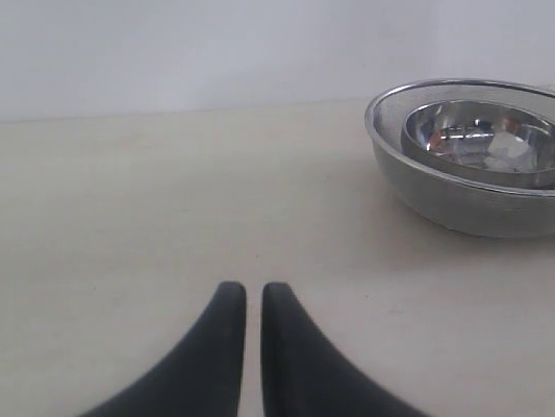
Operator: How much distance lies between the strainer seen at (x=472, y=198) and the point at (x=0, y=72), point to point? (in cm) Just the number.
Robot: 55.7
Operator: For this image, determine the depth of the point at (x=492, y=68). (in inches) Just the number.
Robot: 28.5
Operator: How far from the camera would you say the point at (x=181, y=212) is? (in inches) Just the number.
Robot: 18.9
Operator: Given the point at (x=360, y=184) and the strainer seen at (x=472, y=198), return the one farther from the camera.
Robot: point at (x=360, y=184)
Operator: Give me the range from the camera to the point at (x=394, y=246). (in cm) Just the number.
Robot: 43.4
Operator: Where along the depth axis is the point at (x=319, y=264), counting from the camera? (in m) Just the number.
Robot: 0.415
